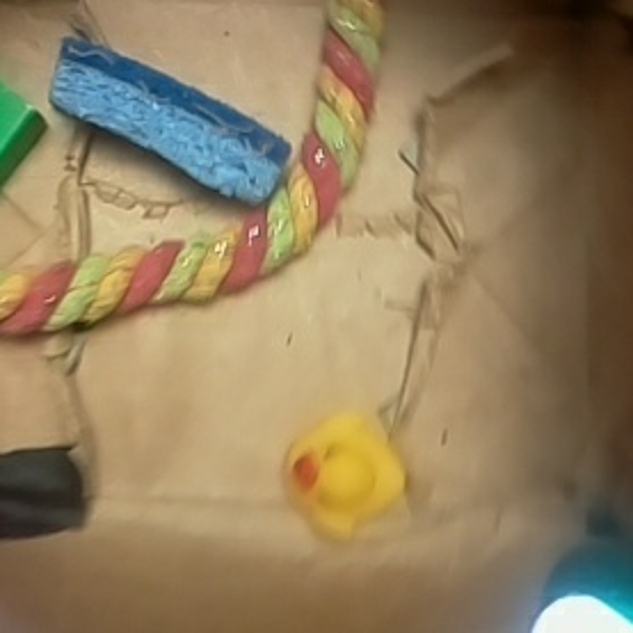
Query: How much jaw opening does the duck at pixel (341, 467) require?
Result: Probably around 3.3 centimetres.
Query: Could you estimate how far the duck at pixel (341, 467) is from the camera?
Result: It's about 20.9 centimetres away.
